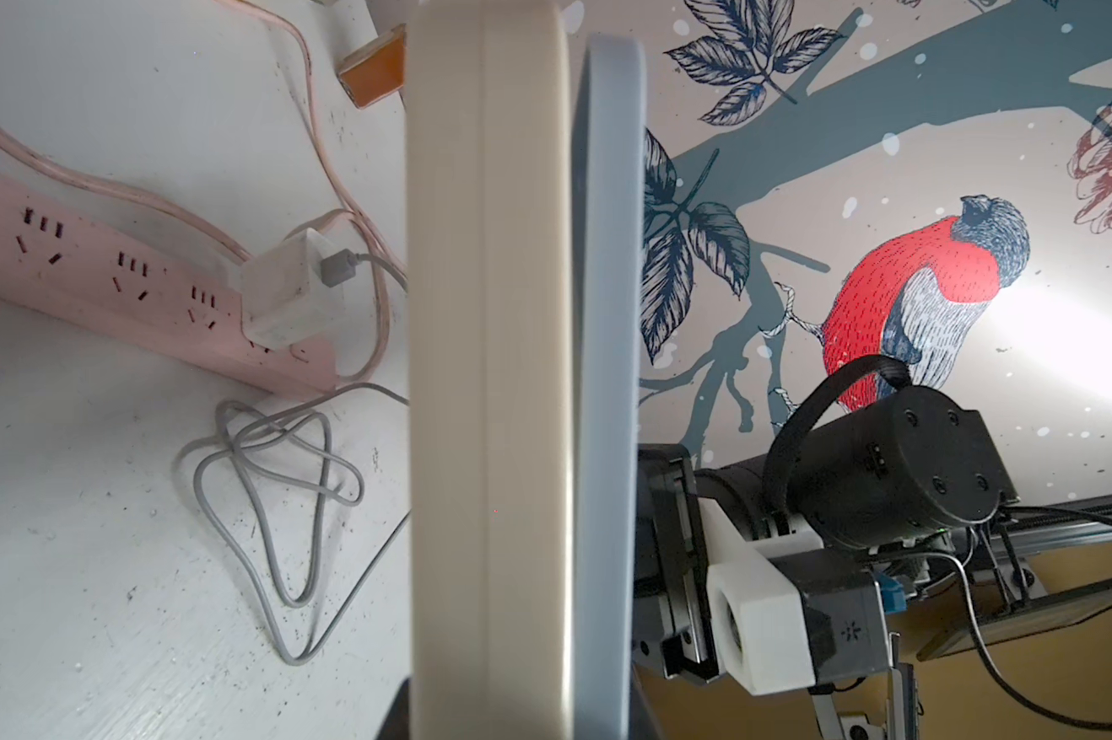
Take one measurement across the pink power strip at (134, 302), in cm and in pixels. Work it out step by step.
Actual size ≈ 4.8 cm
Edge pixels: (122, 338), (154, 249)
Size in the image = √((154 - 122)² + (338 - 249)²) = 95 px
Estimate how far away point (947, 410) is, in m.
0.270
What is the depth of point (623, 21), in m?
0.717
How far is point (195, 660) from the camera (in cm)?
30.4
